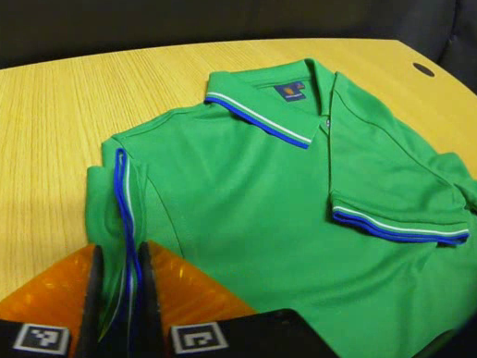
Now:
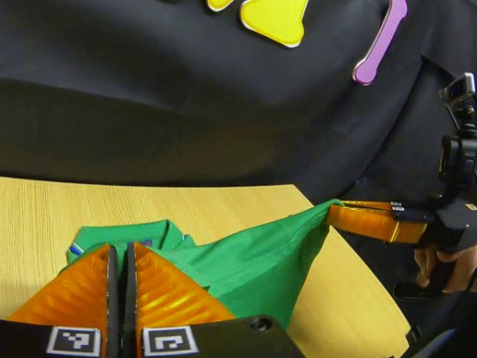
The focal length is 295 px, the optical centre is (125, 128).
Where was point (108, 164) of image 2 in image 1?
[212, 16]
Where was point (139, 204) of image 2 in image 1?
[263, 54]
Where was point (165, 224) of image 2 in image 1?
[307, 63]
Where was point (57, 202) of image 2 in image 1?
[165, 63]
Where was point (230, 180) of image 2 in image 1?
[341, 37]
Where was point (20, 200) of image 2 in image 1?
[120, 72]
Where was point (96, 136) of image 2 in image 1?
out of view
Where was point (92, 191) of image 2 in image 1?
[205, 54]
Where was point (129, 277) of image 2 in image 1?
on the gripper
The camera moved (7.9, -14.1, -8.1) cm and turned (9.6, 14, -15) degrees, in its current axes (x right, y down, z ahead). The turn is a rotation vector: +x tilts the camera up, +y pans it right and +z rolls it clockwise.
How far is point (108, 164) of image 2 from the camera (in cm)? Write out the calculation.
In image 1: (212, 16)
Lens distortion: too large to triangulate
Depth by eye ≈ 45.8 cm
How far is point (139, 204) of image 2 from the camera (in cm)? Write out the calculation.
In image 1: (263, 54)
Lens distortion: too large to triangulate
Depth by eye ≈ 46.0 cm
